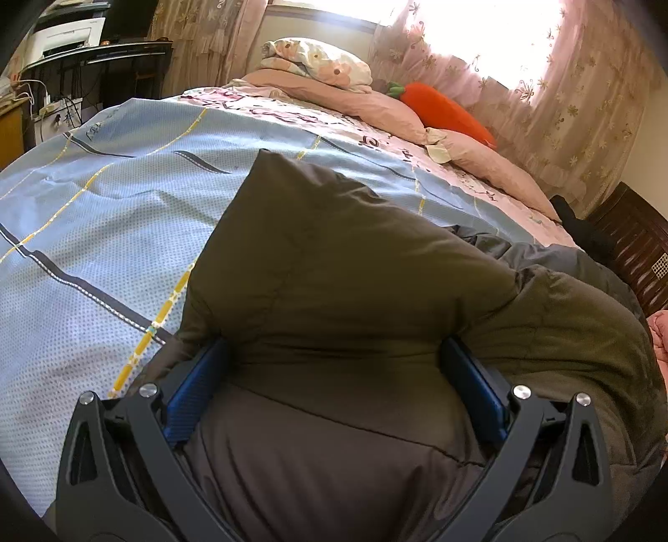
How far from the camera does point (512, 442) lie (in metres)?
0.043

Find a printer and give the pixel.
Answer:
[67,37]

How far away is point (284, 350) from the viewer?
10.6 centimetres

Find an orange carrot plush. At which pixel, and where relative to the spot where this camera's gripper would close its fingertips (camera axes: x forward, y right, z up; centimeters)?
(446,112), offset (67.7, 44.4, 64.0)

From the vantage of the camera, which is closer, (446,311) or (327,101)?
(446,311)

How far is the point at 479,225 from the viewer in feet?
1.049

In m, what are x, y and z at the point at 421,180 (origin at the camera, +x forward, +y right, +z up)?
(0.370, 0.137, 0.133)

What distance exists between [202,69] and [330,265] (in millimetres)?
1328

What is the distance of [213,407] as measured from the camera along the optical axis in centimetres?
8.3

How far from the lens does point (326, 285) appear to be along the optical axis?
0.325ft

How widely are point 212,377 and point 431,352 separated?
99mm

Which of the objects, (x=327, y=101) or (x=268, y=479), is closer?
(x=268, y=479)

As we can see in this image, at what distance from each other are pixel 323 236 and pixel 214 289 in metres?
0.049

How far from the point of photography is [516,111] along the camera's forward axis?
806 mm

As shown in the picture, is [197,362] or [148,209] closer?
[197,362]

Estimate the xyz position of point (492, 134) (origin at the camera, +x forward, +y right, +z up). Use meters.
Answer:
(0.914, 0.735, 0.615)

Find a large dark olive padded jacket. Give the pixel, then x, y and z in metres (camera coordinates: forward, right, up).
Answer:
(334,259), at (0.099, 0.000, 0.003)

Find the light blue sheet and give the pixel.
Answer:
(84, 217)

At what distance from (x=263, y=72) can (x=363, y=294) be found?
905 mm

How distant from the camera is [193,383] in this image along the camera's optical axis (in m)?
0.072

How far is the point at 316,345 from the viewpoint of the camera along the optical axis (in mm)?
106
